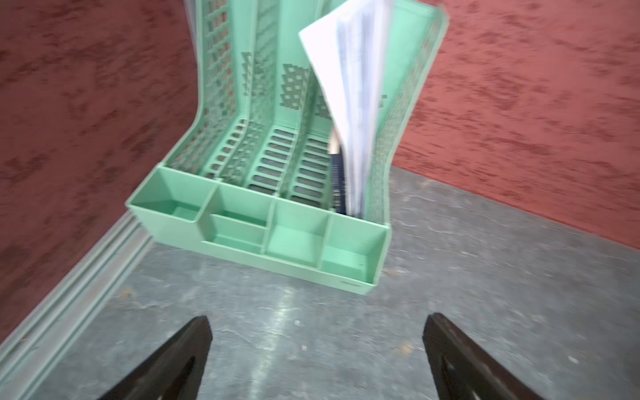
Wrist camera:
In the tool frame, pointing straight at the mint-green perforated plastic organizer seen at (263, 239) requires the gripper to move down.
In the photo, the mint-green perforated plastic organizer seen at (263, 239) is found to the left of the gripper.
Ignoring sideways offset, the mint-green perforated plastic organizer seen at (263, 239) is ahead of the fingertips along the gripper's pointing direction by 20.7 cm.
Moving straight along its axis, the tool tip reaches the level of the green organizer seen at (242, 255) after 18.3 cm.
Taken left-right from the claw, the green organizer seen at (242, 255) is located 10.5 cm to the left.
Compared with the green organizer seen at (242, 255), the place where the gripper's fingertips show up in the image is lower.
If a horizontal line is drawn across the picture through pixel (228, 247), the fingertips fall below it.
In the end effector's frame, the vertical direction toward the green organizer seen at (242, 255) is down.
